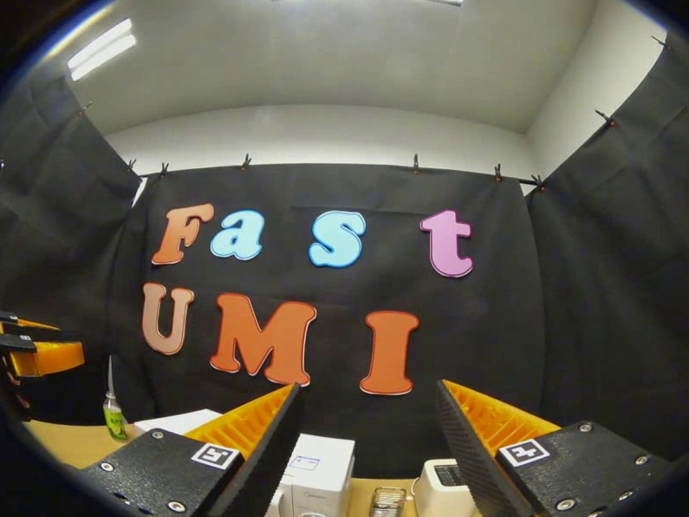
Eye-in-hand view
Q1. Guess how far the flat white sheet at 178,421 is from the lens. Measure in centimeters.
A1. Depth: 44.8cm.

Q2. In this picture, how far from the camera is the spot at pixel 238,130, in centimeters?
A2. That's 194.3cm.

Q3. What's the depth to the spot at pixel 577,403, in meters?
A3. The depth is 0.468m.

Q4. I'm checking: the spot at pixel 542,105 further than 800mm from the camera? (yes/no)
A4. Yes.

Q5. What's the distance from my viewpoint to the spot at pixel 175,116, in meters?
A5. Around 2.072m.

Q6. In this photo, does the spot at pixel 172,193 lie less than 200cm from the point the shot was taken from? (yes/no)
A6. Yes.

